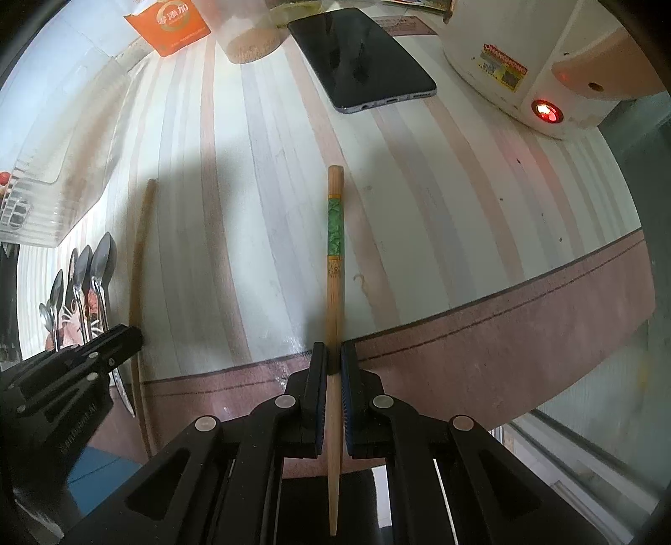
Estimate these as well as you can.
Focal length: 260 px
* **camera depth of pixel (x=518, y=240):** 4.8in.
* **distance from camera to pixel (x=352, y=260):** 5.3in.
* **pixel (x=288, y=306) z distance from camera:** 5.5in.
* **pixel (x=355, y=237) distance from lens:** 5.4in.
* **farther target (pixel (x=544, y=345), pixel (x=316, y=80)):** Pixel (x=316, y=80).
